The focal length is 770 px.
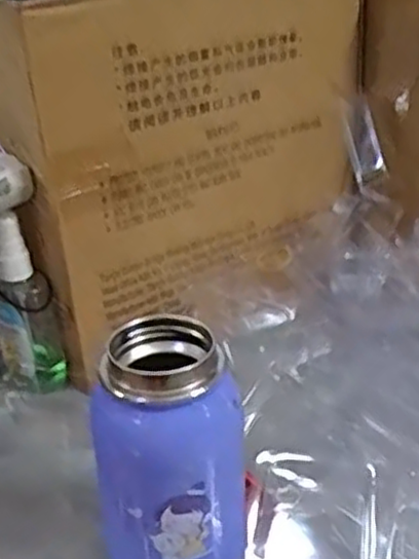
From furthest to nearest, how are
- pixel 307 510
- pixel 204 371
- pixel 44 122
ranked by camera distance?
pixel 44 122
pixel 307 510
pixel 204 371

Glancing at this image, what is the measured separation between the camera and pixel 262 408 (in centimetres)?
52.2

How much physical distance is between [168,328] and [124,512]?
0.298 ft

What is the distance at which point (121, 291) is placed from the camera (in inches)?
22.35

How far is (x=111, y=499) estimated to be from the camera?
14.54 inches

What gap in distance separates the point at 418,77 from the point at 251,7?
0.485 ft

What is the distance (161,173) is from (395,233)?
0.666ft

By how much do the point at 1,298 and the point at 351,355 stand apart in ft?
0.82

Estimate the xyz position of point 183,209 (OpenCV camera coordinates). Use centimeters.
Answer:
(-1.9, -5.1, 57.3)

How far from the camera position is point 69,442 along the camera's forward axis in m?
0.54

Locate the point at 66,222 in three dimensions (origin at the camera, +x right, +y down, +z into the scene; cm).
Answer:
(-9.3, -3.7, 51.8)

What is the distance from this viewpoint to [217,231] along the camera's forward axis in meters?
0.60

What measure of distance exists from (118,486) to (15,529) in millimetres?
136

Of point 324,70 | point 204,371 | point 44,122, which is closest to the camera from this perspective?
point 204,371

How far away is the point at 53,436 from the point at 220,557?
0.20 meters

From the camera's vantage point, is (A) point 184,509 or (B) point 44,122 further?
(B) point 44,122

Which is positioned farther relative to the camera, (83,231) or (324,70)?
(324,70)

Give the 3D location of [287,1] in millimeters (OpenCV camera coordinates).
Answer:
(57, -199, 567)

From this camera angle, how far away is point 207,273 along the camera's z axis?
61.0cm

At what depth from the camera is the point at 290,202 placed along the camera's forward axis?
0.64 m

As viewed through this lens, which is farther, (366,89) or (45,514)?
(366,89)

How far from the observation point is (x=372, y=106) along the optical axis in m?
0.64

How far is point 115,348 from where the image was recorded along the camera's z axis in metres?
0.38
